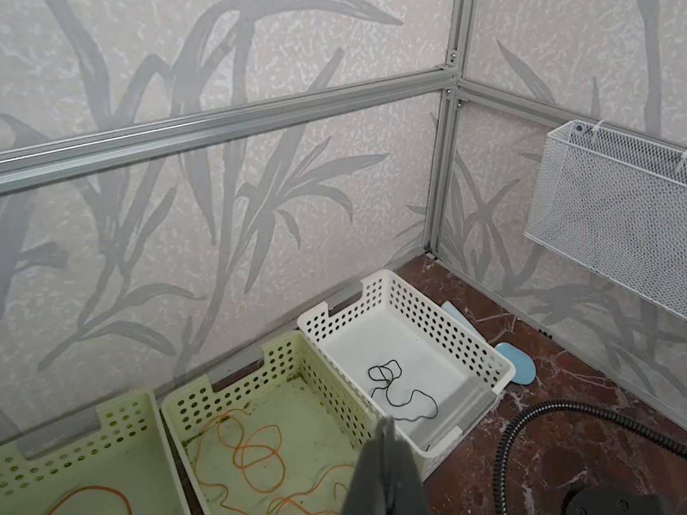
Point (328,311) sits 74.4 cm from the camera.
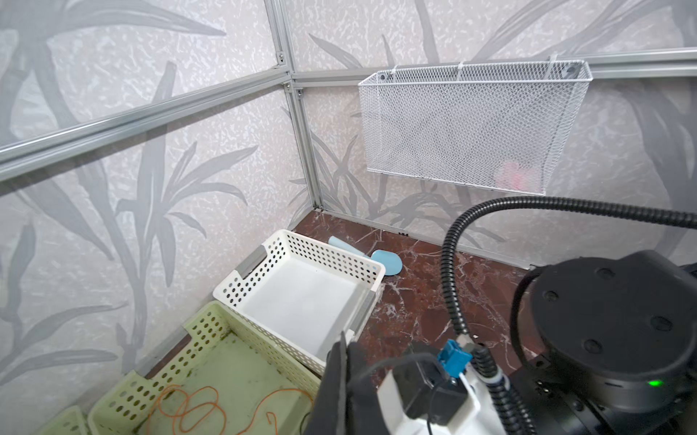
Point (604,353) sits 11.4 cm from the camera.
